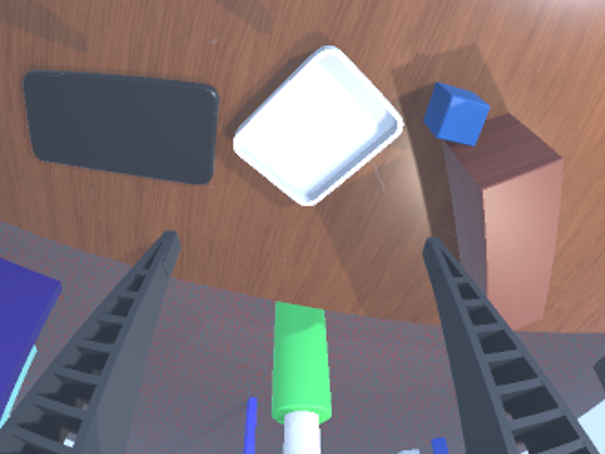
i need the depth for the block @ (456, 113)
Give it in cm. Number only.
20.4
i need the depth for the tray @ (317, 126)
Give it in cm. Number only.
23.7
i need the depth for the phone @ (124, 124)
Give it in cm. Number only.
22.6
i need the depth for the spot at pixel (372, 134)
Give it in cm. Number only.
24.1
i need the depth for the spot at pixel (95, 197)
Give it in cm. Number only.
27.4
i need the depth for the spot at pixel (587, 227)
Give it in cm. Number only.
30.9
